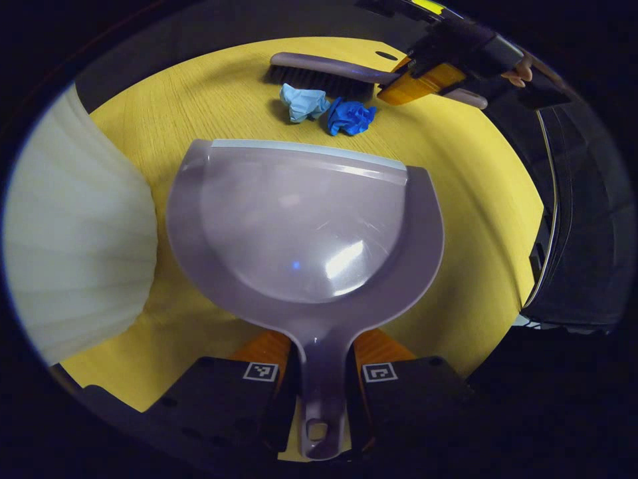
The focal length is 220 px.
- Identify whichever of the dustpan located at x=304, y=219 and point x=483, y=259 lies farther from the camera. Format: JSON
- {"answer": "point x=483, y=259"}
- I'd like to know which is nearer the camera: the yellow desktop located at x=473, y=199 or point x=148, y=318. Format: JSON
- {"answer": "point x=148, y=318"}
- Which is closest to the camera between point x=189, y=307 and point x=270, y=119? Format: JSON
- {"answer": "point x=189, y=307"}
